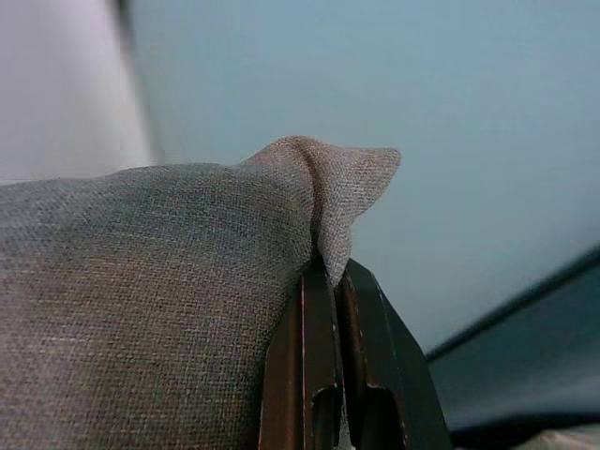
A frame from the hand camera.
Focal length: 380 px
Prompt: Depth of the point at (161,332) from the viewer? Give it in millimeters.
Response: Roughly 77 millimeters.

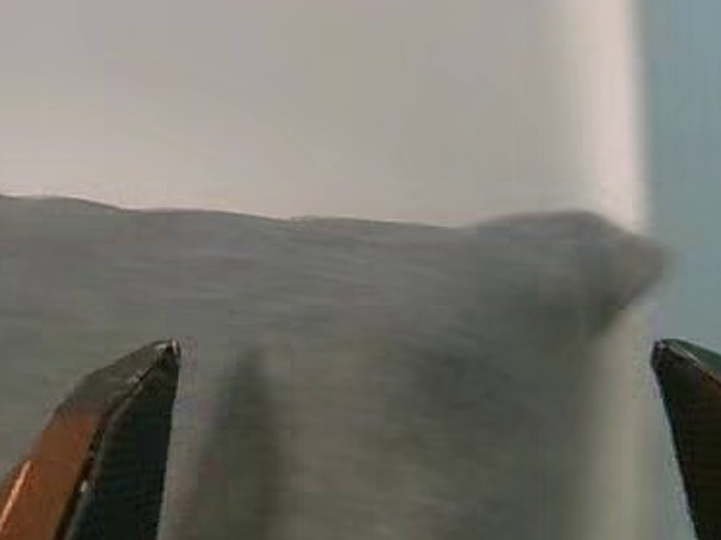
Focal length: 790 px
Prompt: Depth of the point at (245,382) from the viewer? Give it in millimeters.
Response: Roughly 126 millimeters.

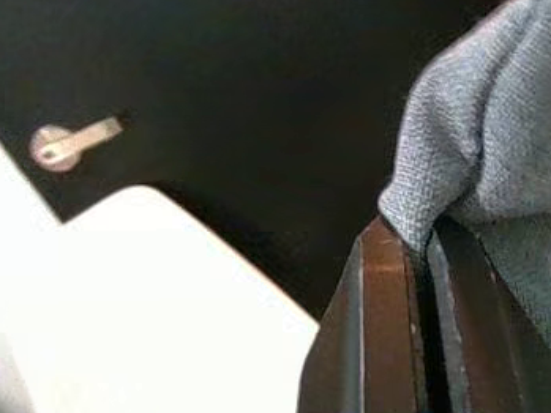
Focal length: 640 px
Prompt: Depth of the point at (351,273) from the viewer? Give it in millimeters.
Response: Roughly 88 millimeters.

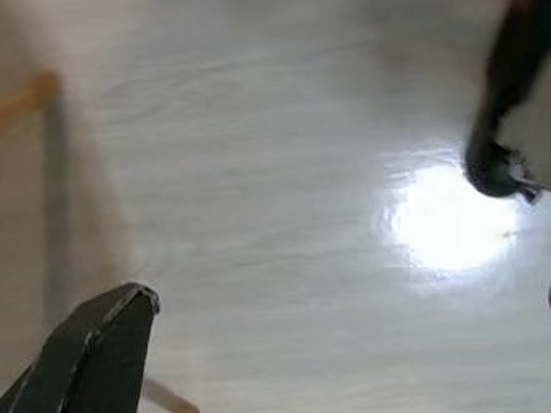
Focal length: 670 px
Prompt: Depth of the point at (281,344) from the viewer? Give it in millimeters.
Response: Roughly 709 millimeters.

